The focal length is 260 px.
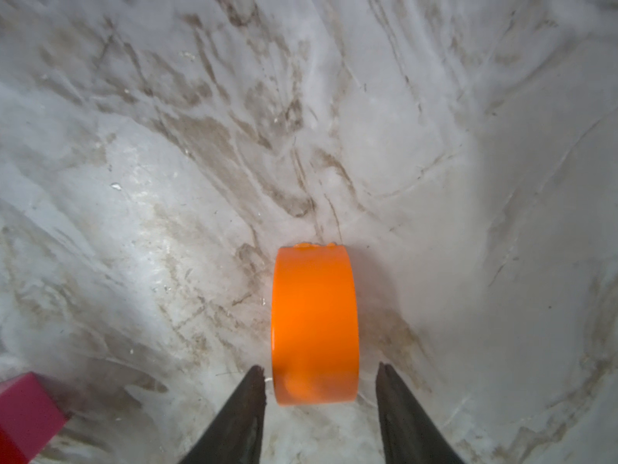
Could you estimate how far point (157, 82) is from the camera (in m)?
0.106

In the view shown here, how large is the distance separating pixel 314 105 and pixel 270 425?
0.156 metres

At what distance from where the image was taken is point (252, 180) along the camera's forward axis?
0.115 m

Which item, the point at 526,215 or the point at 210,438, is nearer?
the point at 210,438

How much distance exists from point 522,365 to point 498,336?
25 millimetres

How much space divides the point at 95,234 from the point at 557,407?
26.2 centimetres

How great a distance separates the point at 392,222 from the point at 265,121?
7.0 cm

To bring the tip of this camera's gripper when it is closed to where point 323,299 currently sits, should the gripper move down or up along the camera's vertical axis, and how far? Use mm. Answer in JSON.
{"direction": "up", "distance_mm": 27}

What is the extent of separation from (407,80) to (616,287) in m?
0.151

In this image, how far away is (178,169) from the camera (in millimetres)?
114

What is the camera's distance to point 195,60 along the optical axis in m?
0.104

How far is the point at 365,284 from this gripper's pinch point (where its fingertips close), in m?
0.047

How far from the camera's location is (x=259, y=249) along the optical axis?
0.404ft

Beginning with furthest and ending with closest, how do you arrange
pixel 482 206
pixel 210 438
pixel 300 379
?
pixel 482 206, pixel 300 379, pixel 210 438

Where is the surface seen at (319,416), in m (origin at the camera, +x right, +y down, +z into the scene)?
(0.006, 0.096, 0.146)

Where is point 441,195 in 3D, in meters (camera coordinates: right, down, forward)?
(0.062, -0.016, 0.117)

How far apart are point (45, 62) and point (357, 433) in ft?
0.711

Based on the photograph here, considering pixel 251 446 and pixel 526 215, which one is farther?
pixel 526 215

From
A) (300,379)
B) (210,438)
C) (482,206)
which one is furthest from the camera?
(482,206)

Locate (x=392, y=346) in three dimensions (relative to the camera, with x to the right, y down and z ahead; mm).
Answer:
(45, 57, 136)

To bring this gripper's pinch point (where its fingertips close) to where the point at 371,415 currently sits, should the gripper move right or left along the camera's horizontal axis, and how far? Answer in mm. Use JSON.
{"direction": "right", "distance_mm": 30}

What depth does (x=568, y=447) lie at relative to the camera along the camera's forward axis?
6.11 inches

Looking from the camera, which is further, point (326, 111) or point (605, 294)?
point (605, 294)

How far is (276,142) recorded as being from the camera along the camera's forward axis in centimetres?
11.2

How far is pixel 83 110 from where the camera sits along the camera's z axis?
0.109 meters

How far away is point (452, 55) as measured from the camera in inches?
4.09

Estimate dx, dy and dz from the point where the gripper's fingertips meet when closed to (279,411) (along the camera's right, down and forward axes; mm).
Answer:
(-22, 42, 50)
